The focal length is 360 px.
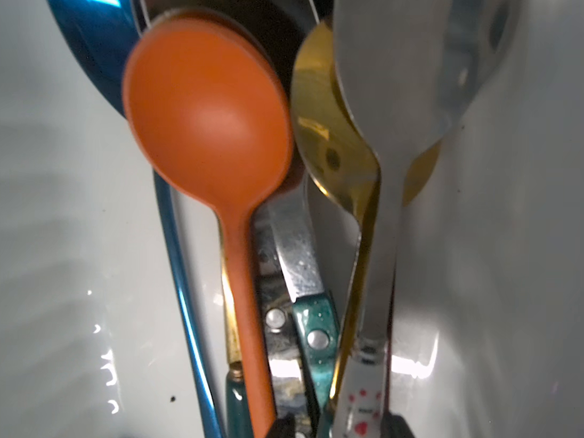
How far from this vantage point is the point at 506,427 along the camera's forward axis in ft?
0.381

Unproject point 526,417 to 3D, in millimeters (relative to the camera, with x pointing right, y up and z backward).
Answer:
(80, -63, -113)

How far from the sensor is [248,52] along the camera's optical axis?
0.257 feet

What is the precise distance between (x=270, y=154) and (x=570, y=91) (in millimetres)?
81

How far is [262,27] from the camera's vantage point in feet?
0.270

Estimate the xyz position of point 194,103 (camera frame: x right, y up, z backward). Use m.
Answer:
(-0.022, 0.024, -0.085)

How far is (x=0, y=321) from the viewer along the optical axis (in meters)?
0.122

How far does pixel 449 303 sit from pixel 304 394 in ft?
0.175

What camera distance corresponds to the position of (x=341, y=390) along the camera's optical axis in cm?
7.7

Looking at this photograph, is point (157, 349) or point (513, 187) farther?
point (157, 349)

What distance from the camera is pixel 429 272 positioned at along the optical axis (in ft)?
0.366

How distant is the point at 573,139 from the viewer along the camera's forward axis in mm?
91

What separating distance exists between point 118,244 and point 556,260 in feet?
0.497

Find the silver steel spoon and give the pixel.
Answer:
[422,34]

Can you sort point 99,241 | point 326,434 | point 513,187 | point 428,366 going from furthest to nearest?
1. point 99,241
2. point 428,366
3. point 513,187
4. point 326,434

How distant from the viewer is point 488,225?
103mm

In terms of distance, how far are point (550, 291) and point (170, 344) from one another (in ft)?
0.454

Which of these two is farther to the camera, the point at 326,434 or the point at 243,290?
the point at 243,290
